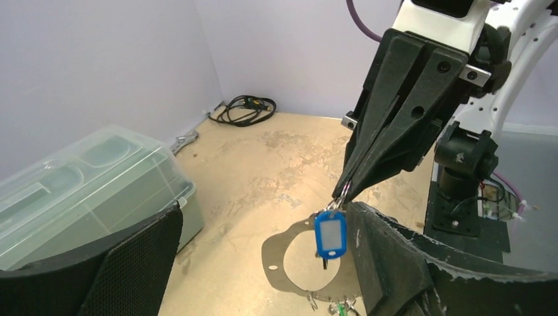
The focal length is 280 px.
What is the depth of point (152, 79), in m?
0.793
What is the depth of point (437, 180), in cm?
58.7
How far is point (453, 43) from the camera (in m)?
0.188
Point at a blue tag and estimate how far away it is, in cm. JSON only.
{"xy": [330, 222], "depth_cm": 19.3}
